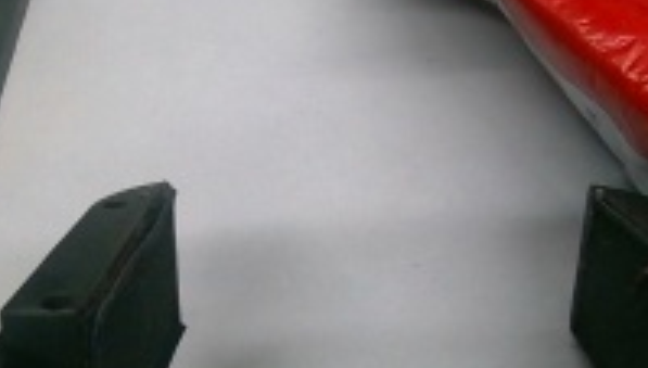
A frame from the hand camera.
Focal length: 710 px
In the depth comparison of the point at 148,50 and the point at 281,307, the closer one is the point at 281,307.
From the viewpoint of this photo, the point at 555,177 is 12.6 centimetres away.
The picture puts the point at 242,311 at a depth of 12.3 centimetres.
